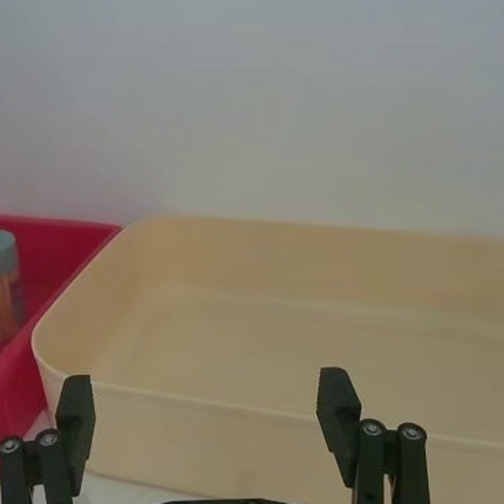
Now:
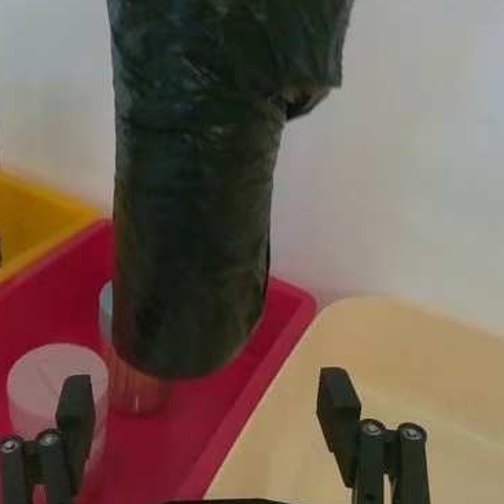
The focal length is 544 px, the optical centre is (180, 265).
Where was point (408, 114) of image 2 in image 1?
[143, 80]
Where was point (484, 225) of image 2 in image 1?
[213, 145]
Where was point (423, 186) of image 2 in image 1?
[168, 127]
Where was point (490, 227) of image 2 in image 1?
[217, 144]
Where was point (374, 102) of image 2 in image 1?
[120, 76]
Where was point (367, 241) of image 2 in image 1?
[146, 178]
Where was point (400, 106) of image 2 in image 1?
[136, 75]
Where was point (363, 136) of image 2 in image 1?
[120, 102]
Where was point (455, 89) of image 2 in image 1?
[165, 57]
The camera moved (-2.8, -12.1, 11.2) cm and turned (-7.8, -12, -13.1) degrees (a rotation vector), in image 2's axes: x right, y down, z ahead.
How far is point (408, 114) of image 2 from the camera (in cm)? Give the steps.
In image 1: (143, 80)
Lens distortion: small
Corrected for the turn = (143, 80) rotated by (7.8, 12, 13.1) degrees = (313, -1)
Disparity in y = -1 - 114 = -115 px
Pixels from centre = -1 - 265 = -266 px
Depth = (focal length · move down - pixels from centre · move ahead) / disparity = (544 · (-12.1) - (-266) · 11.2) / (-115) = (-6582.4 - (-2979.2)) / (-115) = -3603.2 / (-115) = 31.3 cm
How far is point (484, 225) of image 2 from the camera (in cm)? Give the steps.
In image 1: (213, 145)
Lens distortion: small
Corrected for the turn = (213, 145) rotated by (7.8, 12, 13.1) degrees = (372, 83)
Disparity in y = 83 - 225 = -142 px
Pixels from centre = 83 - 265 = -182 px
Depth = (focal length · move down - pixels from centre · move ahead) / disparity = (544 · (-12.1) - (-182) · 11.2) / (-142) = (-6582.4 - (-2038.4)) / (-142) = -4544 / (-142) = 32.0 cm
